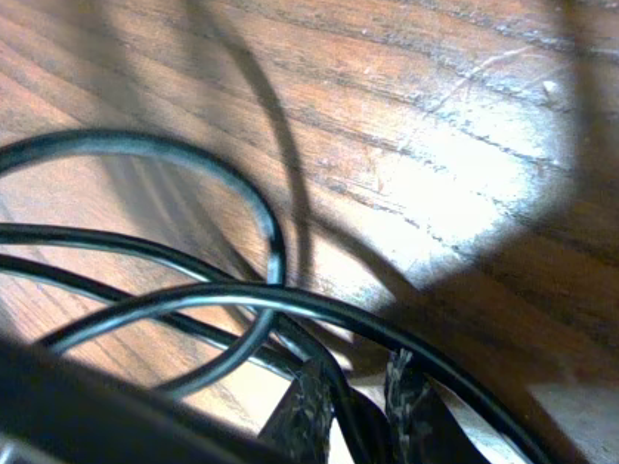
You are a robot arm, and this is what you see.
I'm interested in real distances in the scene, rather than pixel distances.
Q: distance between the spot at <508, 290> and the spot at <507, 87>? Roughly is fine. I get 3 cm.
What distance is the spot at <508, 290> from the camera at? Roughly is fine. The camera is 7 cm from the spot at <508, 290>.
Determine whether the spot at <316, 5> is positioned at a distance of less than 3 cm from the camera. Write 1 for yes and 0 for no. 0
